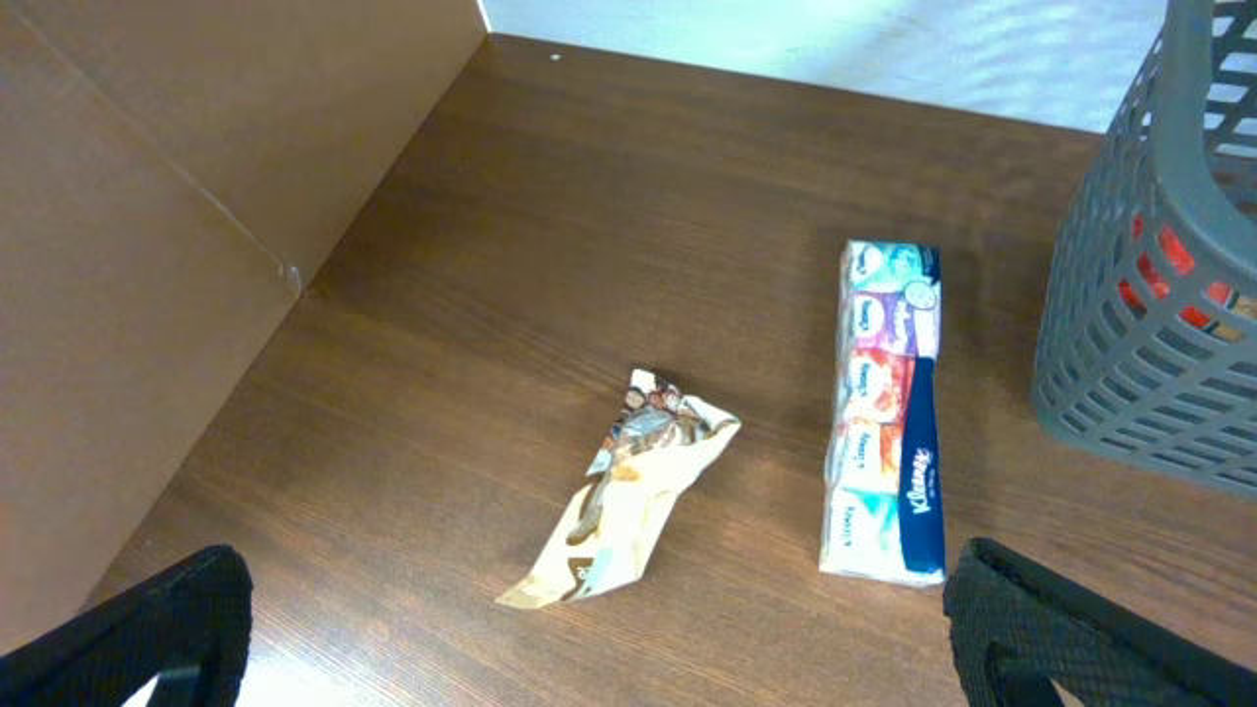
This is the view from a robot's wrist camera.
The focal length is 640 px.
If the picture stays fixed, which way must the frame move to put the long tissue pack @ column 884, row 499 in the centre, right or left? Answer: right
If the long tissue pack should be pushed toward the small beige packet @ column 670, row 435, do the fingers go on its right or left side in the camera image? Answer: right
